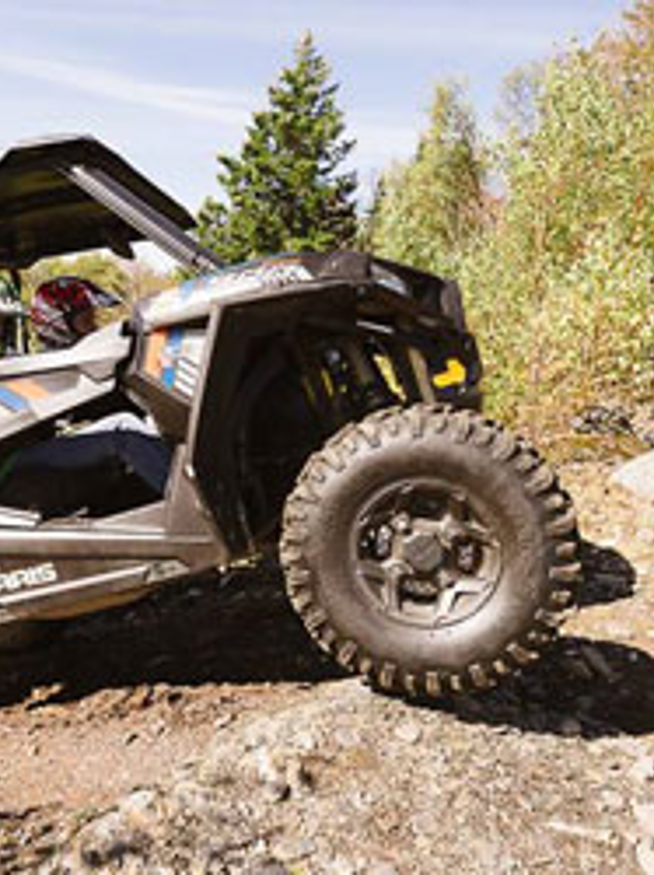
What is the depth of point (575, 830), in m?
2.482
